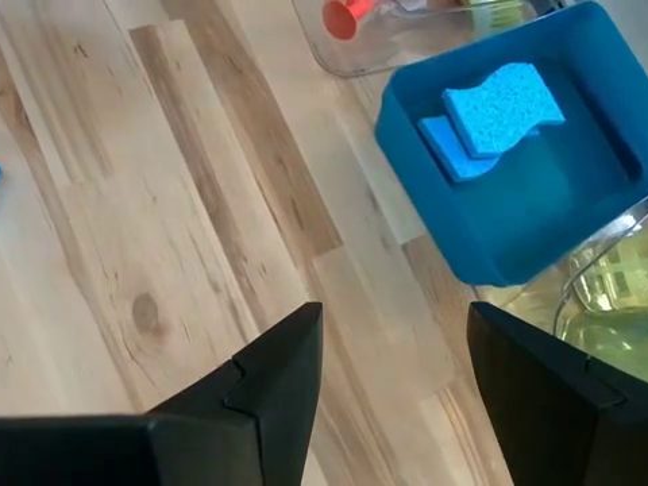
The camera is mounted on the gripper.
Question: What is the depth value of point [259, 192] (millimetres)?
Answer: 352 mm

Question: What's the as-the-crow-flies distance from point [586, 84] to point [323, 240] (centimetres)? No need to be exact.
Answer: 32 cm

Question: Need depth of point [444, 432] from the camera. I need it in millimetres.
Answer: 335 mm

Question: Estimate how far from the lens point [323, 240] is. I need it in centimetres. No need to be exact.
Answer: 35 cm

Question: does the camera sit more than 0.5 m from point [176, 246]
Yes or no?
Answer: no

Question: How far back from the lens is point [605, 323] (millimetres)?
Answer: 298 mm

